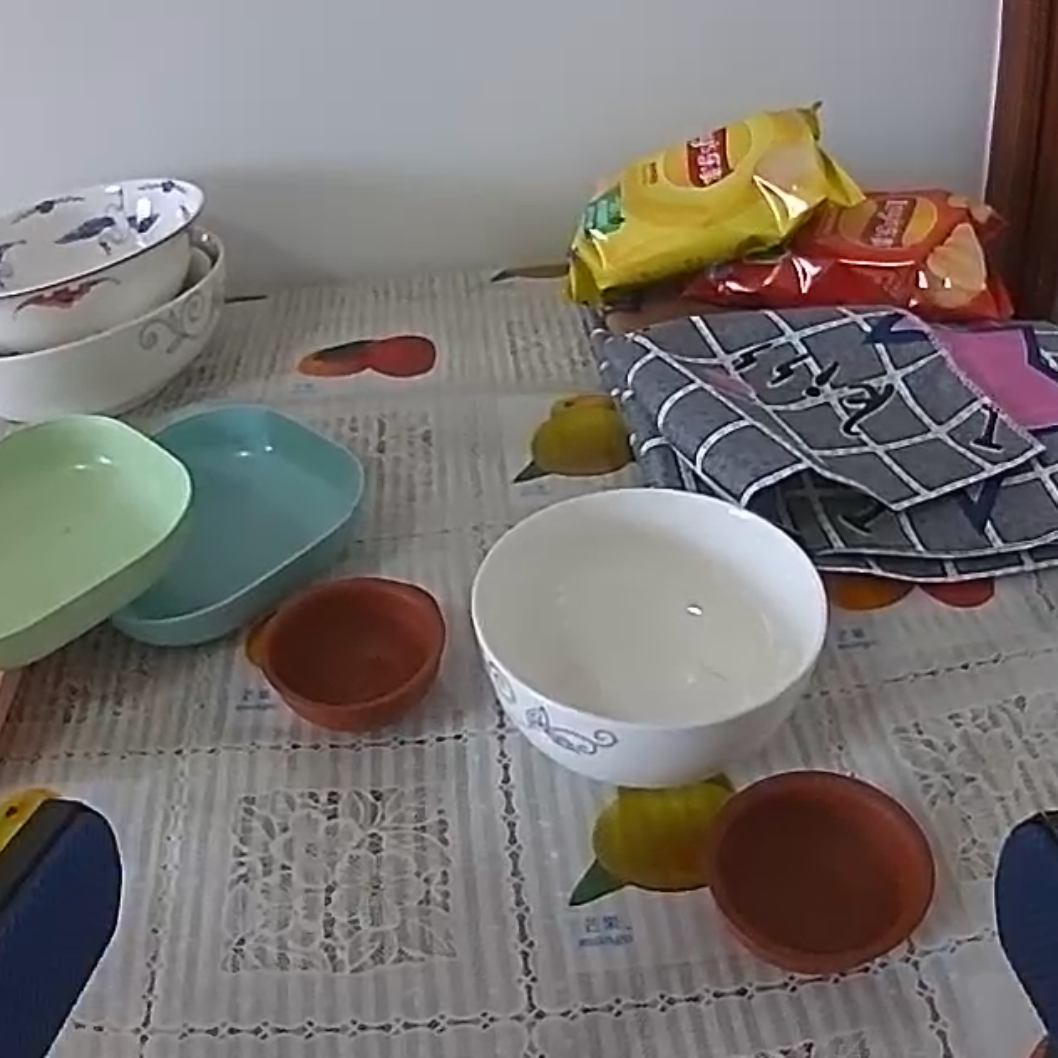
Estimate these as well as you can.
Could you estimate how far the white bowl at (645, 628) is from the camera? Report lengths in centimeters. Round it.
40cm

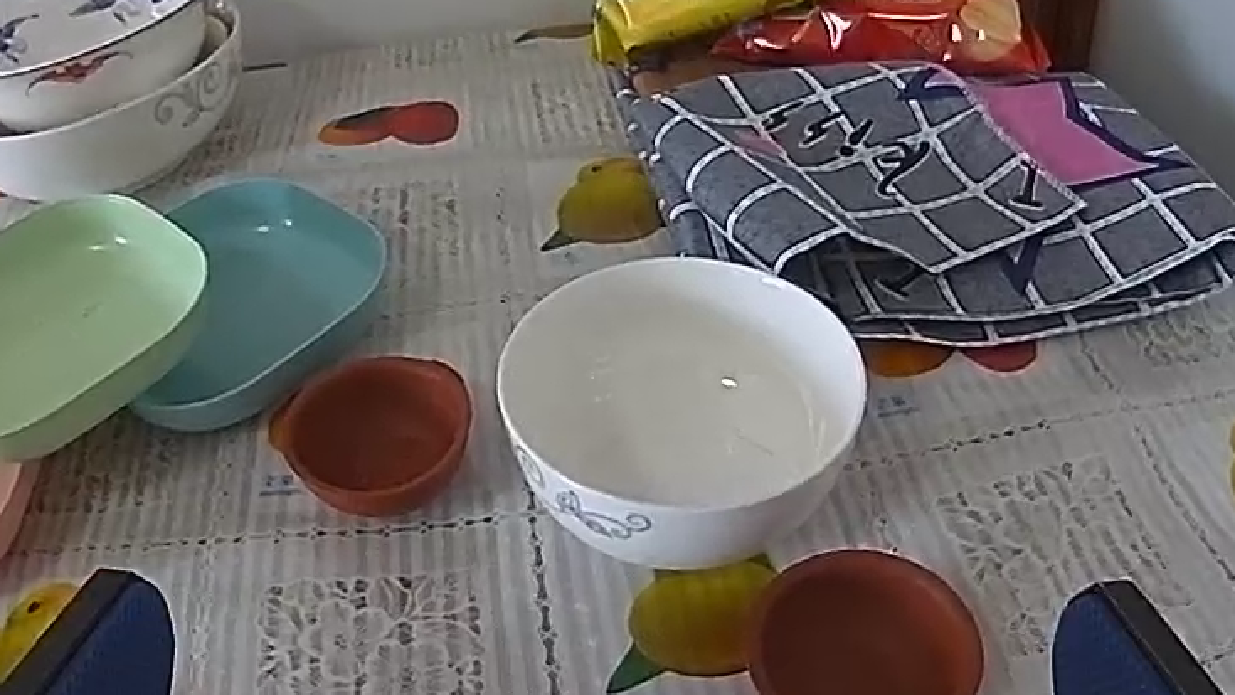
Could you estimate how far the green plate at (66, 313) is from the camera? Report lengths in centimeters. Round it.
42cm

